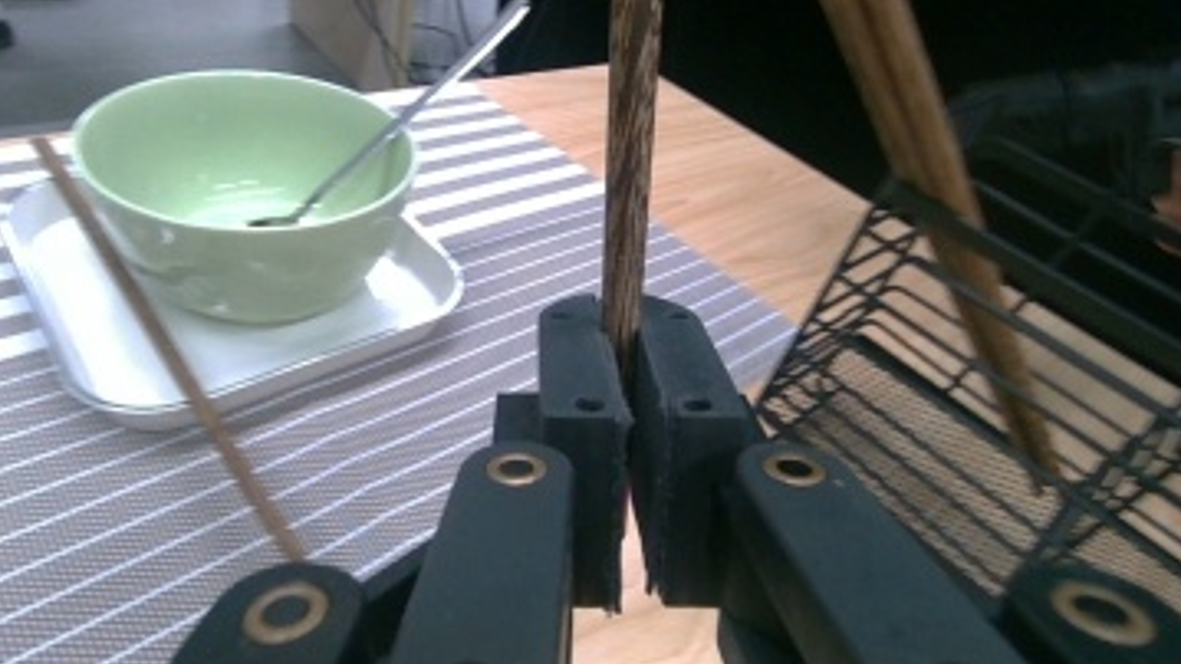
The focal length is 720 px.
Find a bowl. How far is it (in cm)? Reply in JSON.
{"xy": [208, 146], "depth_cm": 30.4}
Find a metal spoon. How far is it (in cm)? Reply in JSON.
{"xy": [518, 8], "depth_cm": 30.1}
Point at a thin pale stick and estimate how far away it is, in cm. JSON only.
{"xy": [271, 517], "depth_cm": 20.1}
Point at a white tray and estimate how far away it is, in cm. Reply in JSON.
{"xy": [251, 359], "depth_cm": 27.2}
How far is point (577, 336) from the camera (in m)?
0.097
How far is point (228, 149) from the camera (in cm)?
30.9
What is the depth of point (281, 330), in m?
0.286
